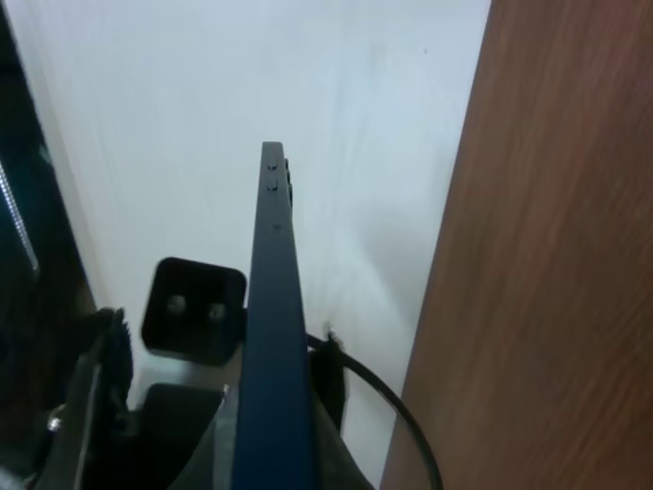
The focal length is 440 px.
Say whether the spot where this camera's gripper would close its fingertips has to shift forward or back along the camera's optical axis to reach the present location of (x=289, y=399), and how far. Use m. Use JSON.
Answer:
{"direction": "back", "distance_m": 0.025}

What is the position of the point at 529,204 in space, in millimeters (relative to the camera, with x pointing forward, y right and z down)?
(377, 164, -33)

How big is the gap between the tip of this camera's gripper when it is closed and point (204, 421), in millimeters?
84

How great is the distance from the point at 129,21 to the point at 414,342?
1.638ft

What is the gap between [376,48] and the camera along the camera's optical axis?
0.382 metres

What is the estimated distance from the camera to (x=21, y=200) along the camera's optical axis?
96.8 centimetres

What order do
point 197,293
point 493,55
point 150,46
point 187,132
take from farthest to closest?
1. point 493,55
2. point 187,132
3. point 150,46
4. point 197,293

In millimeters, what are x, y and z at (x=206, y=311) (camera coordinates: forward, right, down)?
(195, -55, 30)

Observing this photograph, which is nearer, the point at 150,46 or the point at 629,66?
the point at 629,66

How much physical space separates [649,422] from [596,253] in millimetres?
108

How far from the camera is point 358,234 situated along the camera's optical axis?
0.487 meters

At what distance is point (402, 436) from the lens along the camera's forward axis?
2.263ft

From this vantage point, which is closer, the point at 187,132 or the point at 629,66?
the point at 629,66

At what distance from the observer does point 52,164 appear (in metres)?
0.351

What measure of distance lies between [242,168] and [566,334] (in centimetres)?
29.8

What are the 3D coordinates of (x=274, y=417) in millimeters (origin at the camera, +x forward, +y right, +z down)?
(67, -8, 26)

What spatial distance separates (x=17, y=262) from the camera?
38.01 inches

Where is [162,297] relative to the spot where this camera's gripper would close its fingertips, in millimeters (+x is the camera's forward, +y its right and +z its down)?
(95, -63, -11)

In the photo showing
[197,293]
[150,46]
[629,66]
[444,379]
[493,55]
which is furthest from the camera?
[444,379]

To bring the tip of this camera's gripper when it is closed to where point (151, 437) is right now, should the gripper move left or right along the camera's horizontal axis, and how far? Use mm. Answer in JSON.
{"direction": "left", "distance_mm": 53}

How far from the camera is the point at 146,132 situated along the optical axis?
0.361 metres

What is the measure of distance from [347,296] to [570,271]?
0.819ft

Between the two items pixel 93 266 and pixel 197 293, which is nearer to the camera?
pixel 197 293

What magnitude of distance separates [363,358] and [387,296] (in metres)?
0.107

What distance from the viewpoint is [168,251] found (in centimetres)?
42.9

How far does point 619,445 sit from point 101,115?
1.478ft

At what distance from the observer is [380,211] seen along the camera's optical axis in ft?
1.570
